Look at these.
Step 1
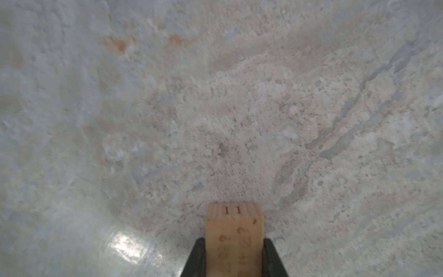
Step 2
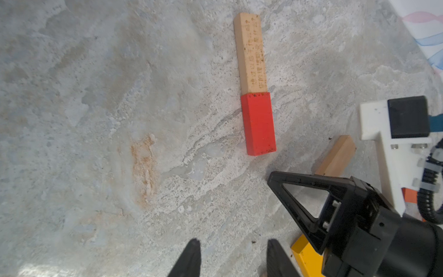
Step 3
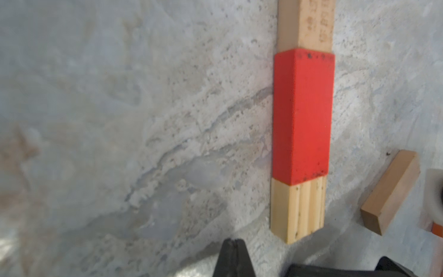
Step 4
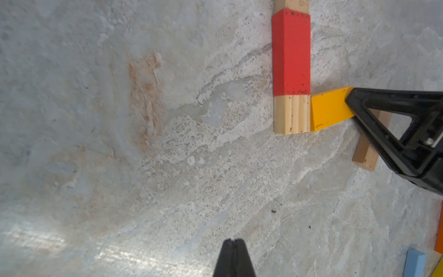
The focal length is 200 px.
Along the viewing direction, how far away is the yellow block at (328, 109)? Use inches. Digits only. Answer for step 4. 6.9
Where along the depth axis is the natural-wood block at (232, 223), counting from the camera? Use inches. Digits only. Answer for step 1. 3.4
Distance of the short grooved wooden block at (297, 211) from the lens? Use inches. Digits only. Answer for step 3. 3.9
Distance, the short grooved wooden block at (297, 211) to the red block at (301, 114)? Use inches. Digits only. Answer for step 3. 1.8
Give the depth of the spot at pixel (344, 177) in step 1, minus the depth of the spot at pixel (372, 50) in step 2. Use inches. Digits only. -8.4
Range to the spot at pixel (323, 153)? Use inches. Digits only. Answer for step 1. 3.7
